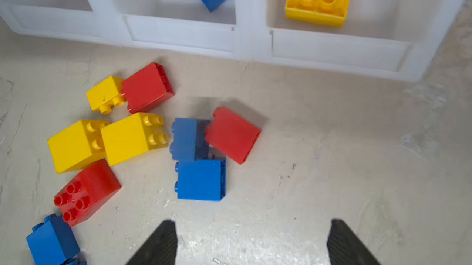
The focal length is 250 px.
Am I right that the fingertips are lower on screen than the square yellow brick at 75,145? yes
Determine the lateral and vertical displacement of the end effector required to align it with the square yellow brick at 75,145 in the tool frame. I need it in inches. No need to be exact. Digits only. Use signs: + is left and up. +6, -2
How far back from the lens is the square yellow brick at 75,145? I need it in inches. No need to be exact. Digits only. 9
